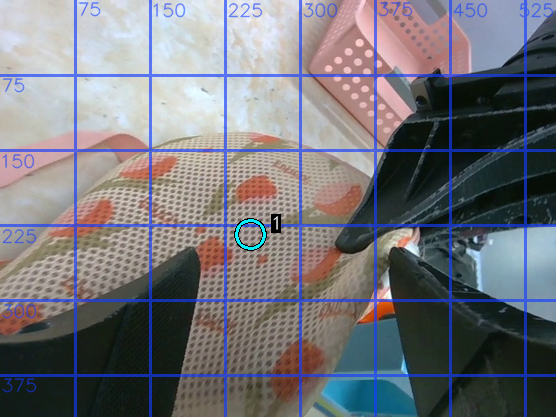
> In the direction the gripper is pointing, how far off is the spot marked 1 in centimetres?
2.8 centimeters
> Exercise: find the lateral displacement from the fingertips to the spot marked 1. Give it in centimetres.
2.2 centimeters to the left
